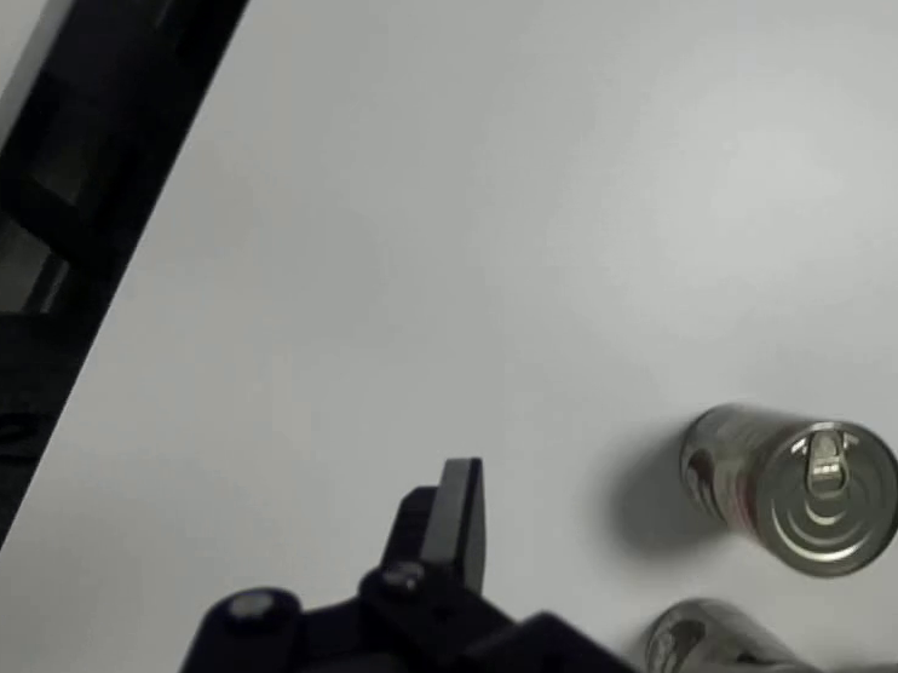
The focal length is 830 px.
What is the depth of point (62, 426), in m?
0.417
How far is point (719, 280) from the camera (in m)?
0.477
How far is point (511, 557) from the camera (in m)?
0.466
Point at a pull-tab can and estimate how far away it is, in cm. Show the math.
Position in the image: (829, 502)
Edge pixels: (778, 558), (802, 417)
Apparent span = √((802 - 778)² + (558 - 417)²) = 143 px
Actual span ≈ 6.6 cm
Depth = focal length × actual span / apparent span = 830 × 6.6 / 143 = 38.3 cm
